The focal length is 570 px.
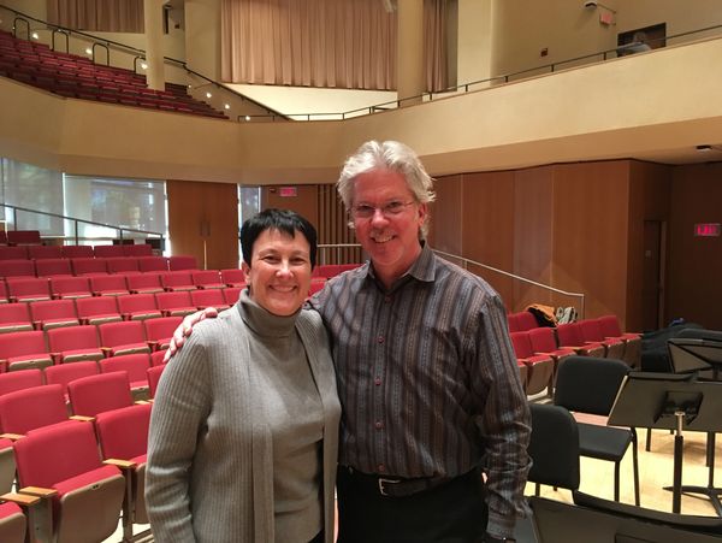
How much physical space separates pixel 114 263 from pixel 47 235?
336 centimetres

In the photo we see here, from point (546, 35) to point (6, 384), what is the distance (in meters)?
9.80

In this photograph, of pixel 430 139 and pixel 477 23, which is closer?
pixel 430 139

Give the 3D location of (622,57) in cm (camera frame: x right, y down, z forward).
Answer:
(294, -241, 643)

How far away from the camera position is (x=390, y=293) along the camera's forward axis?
1326 mm

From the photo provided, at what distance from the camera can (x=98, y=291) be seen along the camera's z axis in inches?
258

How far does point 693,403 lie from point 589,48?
847cm

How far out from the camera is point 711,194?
26.6ft

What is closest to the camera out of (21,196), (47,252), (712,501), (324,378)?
(324,378)

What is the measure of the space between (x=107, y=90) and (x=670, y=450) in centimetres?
1003

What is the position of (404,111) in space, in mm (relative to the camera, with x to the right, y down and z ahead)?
(709, -2585, 9242)

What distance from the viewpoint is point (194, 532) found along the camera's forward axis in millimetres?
1159

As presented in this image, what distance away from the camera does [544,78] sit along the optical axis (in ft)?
23.6

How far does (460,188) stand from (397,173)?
890 centimetres

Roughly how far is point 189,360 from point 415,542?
2.10ft

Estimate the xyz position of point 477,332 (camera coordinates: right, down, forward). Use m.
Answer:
(0.25, 0.13, 1.23)

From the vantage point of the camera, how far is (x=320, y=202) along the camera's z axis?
12.3m

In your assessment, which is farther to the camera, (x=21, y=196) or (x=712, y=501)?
(x=21, y=196)

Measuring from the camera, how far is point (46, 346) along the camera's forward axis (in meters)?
4.53

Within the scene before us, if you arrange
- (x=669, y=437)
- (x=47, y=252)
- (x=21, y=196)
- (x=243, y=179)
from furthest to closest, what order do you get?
(x=243, y=179) → (x=21, y=196) → (x=47, y=252) → (x=669, y=437)

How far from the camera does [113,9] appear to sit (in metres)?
13.4

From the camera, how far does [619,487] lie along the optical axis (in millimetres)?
3150

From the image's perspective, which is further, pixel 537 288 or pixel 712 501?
pixel 537 288
